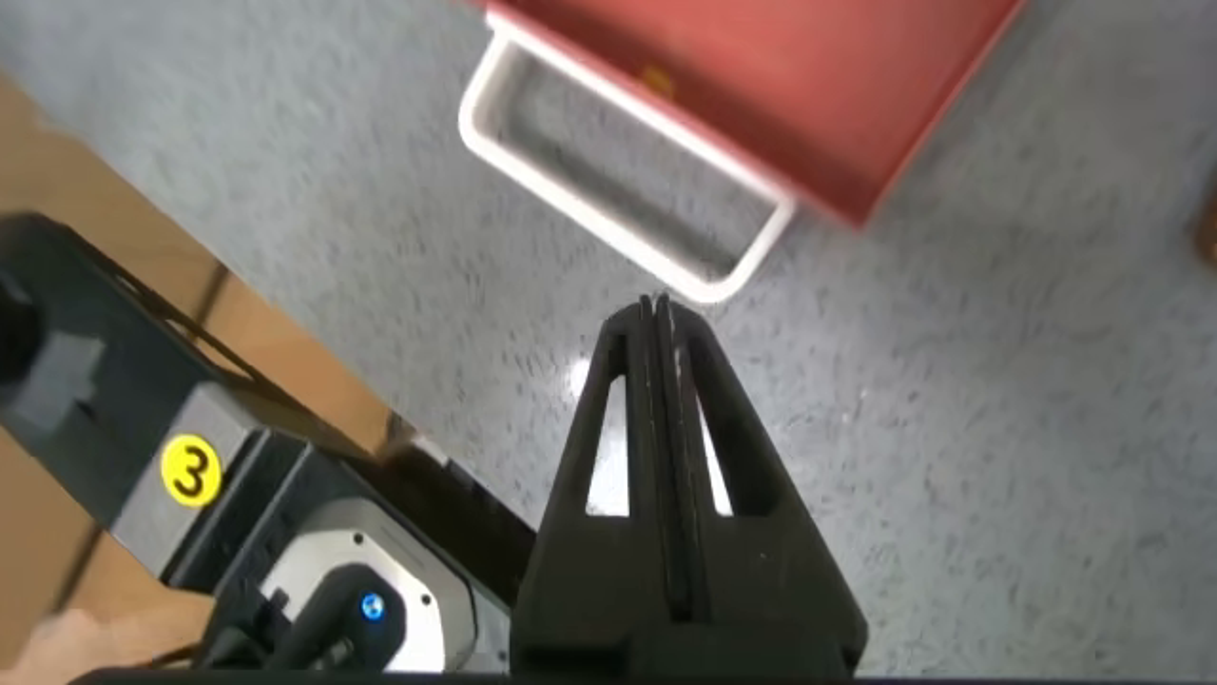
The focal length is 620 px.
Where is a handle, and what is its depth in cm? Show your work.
Pixel: (514, 44)
Edges: (474, 73), (761, 260)
Size in the image = sqrt((761 - 474)^2 + (260 - 73)^2) = 343 px
True size: about 15.1 cm
Depth = focal length * true size / size in the image = 620 * 15.1 / 343 = 27.3 cm
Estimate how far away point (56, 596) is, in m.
1.54
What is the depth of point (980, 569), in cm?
26.9
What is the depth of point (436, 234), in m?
0.33
